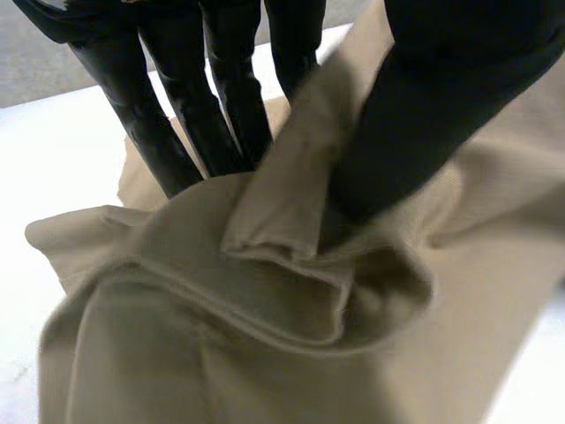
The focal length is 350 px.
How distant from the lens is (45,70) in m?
0.561

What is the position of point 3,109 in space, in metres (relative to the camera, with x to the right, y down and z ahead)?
(-0.456, -0.173, 0.562)

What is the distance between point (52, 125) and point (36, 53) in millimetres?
140

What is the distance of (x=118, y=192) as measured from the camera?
395 millimetres

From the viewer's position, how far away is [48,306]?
30.0 centimetres

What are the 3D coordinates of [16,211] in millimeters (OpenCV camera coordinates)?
(-296, -4, 381)

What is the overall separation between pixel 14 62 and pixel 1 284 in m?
0.415

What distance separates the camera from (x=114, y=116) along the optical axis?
51.1cm

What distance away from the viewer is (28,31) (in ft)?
1.734

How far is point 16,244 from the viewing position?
34.9 centimetres

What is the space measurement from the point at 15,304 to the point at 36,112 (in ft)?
1.217

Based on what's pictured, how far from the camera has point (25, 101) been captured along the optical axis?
22.56 inches

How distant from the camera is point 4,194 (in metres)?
0.401

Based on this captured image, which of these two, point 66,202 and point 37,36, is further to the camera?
point 37,36

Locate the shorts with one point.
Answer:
(291, 266)

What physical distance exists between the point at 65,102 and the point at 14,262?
32.9cm
